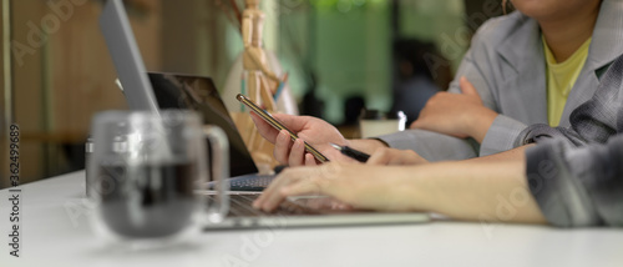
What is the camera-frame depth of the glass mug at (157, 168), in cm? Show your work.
Opposite edges: (86, 173), (229, 173)
Actual size parallel to the image plane: about 11.2 cm
Apparent size = 229 - 86 = 143 px
Focal length: about 650 px
Depth = focal length * actual size / apparent size = 650 * 11.2 / 143 = 50.9 cm
